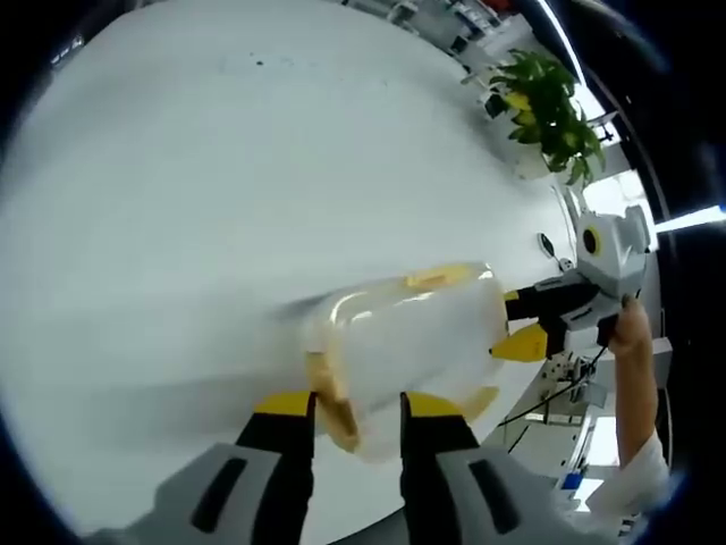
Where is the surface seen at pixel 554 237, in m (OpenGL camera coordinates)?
(0.718, 0.161, -0.649)

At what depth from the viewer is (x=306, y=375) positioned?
17.3 cm

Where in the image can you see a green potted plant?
[550,107]

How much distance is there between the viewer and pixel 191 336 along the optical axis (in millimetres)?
136

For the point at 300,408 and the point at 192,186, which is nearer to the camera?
the point at 300,408

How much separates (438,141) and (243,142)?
30.2 cm

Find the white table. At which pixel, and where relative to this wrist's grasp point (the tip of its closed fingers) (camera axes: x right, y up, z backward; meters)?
[205,170], offset (-0.126, 0.144, -0.032)

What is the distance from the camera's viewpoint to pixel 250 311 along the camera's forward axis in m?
0.16

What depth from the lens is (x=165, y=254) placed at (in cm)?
13.4

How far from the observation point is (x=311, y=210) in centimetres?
19.9

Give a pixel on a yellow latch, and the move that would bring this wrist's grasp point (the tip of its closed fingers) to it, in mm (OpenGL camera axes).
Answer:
(336, 411), offset (-8, -13, 20)

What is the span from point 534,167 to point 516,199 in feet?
0.34

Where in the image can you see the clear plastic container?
(415, 335)

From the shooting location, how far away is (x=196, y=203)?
0.494 feet

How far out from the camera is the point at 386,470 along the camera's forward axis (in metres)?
0.19

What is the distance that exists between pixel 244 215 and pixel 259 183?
3.3cm

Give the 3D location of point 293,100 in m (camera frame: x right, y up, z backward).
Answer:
(-0.075, 0.207, -0.209)

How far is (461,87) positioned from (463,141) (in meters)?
0.37

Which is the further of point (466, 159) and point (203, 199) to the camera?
point (466, 159)

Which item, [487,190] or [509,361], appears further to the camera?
[487,190]

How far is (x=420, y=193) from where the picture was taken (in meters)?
0.28
